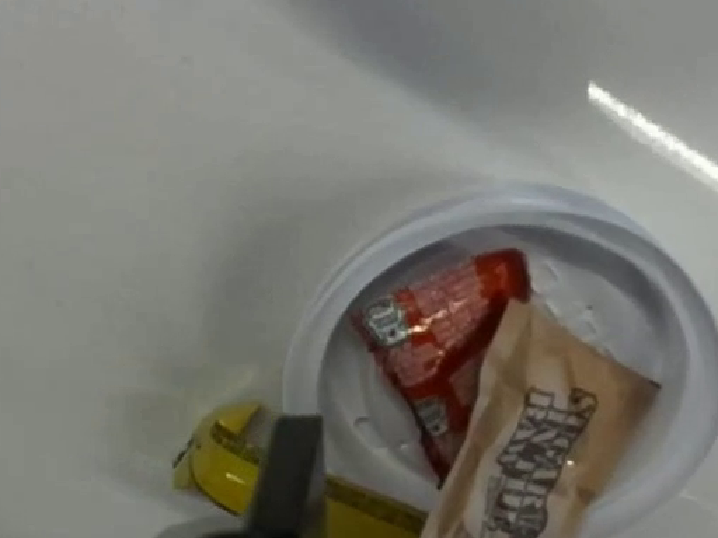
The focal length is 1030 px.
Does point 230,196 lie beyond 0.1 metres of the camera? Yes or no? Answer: yes
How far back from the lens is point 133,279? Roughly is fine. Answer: 0.21 metres from the camera.
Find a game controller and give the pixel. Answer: I can't see the game controller here.
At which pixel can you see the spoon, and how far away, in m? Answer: I don't see a spoon.
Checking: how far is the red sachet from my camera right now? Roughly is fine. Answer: Estimated at 0.20 metres.
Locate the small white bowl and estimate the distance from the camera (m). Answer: 699,369, 0.21 metres
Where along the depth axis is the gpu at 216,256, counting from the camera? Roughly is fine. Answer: I don't see the gpu anywhere in the frame.
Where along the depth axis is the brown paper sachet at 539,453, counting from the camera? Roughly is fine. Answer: Close to 0.21 metres.
